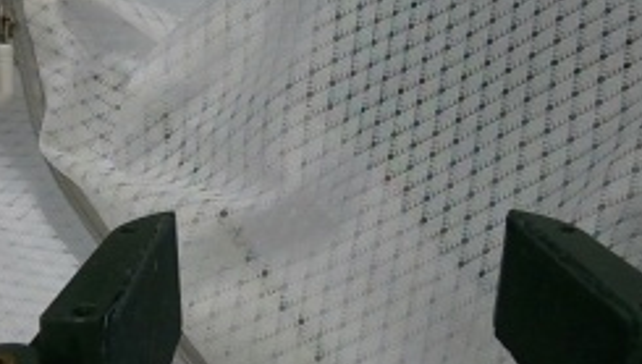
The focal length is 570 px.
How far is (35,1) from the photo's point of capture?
172 mm

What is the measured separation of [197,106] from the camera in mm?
178

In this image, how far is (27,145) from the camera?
0.202 m

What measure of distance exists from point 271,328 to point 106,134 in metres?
0.080

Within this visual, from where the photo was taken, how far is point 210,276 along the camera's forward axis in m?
0.171

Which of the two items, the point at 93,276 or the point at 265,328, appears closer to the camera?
the point at 93,276

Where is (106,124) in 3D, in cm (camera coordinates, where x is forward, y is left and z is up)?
(17.8, 6.8, 1.8)

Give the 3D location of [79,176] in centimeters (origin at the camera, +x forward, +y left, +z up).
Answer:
(17.0, 7.4, 0.2)

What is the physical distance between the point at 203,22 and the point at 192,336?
9.7 centimetres

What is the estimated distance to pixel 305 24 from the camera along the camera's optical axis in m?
0.179

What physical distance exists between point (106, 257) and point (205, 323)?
3.40 inches

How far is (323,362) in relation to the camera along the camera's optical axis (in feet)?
0.547

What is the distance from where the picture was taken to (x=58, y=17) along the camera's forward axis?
0.173 m

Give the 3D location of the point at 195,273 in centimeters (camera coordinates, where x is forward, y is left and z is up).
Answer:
(17.1, 3.8, -2.8)

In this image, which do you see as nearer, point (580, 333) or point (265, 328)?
point (580, 333)

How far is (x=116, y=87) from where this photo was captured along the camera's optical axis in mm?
181

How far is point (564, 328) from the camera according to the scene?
0.083m

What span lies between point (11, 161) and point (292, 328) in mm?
115

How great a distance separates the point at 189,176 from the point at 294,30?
0.056m

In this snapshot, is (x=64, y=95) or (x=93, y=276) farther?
(x=64, y=95)

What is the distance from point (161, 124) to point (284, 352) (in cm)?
7.9
